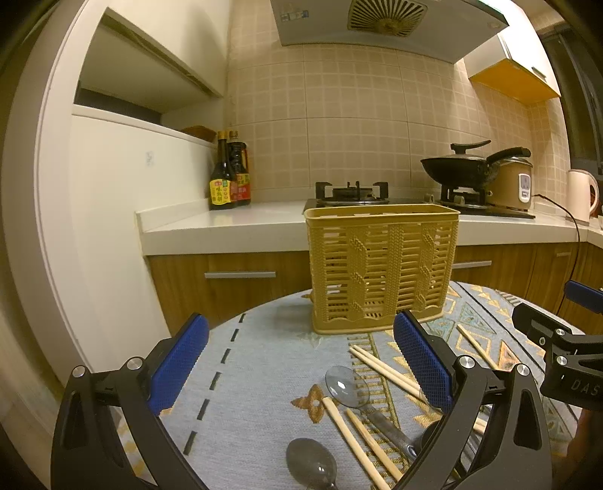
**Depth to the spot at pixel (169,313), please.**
About 475 millimeters.

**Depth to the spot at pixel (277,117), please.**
About 868 millimeters.

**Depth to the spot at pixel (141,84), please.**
About 502 millimeters.

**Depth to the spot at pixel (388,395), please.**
About 173 millimeters.

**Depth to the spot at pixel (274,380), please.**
About 208 millimeters.

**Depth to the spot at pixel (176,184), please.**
About 557 millimeters.

